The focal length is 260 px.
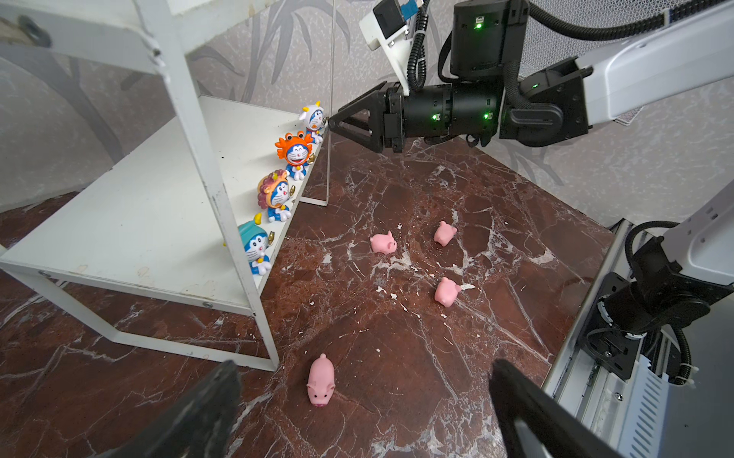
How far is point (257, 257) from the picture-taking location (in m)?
0.203

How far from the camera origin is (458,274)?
1.501ft

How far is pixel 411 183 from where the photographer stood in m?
0.601

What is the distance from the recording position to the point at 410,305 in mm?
406

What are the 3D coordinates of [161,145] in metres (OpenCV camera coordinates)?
(-0.245, -0.092, 0.308)

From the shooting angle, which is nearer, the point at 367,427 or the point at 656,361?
the point at 367,427

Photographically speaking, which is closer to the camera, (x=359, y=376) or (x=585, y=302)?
(x=359, y=376)

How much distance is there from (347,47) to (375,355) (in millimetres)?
721

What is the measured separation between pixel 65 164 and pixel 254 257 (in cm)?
52.4

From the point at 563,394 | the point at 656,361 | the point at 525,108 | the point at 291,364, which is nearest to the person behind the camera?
the point at 525,108

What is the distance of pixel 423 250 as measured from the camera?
1.573 ft

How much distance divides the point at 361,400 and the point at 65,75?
2.051ft

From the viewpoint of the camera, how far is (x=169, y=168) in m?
0.286

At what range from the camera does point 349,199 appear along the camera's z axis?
53.7cm

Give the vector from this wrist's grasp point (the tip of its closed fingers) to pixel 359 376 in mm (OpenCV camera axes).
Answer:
(-7, 129, 239)

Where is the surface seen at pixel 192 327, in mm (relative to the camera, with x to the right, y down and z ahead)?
(-230, 124, 341)

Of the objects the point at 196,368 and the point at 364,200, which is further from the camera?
the point at 364,200

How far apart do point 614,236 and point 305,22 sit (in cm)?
84.4

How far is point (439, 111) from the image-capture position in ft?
0.994

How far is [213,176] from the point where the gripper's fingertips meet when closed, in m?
0.104

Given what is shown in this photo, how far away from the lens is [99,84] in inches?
16.76

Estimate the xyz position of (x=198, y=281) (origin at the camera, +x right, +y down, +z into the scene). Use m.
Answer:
(-0.137, 0.041, 0.211)

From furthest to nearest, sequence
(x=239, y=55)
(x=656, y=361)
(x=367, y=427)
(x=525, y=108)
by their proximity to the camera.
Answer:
(x=239, y=55), (x=656, y=361), (x=367, y=427), (x=525, y=108)

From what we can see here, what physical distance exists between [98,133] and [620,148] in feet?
3.482

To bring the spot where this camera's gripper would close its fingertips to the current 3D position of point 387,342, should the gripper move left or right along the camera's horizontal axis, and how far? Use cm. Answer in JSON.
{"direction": "right", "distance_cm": 3.1}

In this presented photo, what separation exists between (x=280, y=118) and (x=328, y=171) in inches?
7.09

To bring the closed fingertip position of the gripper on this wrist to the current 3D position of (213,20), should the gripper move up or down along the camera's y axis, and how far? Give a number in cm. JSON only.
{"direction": "up", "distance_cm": 13.1}
